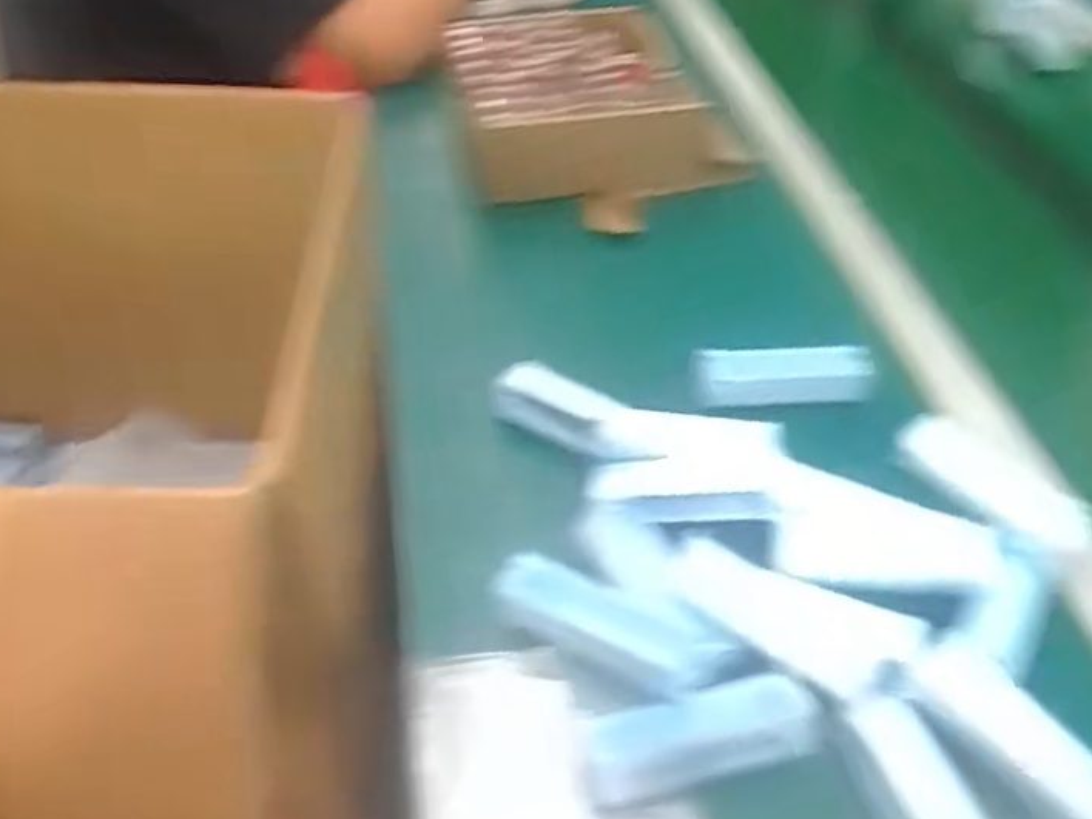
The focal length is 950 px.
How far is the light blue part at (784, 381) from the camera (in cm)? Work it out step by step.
Endpoints: (694, 380), (876, 374)
Real span ≈ 11.7 cm
Span in pixels = √((876 − 694)² + (380 − 374)²) = 182 px
Distance = focal length × real span ÷ span in pixels = 950 × 11.7 ÷ 182 = 61.1 cm
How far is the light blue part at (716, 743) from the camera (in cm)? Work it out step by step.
Endpoints: (582, 772), (819, 709)
Real span ≈ 11.2 cm
Span in pixels = √((819 − 582)² + (772 − 709)²) = 245 px
Distance = focal length × real span ÷ span in pixels = 950 × 11.2 ÷ 245 = 43.4 cm
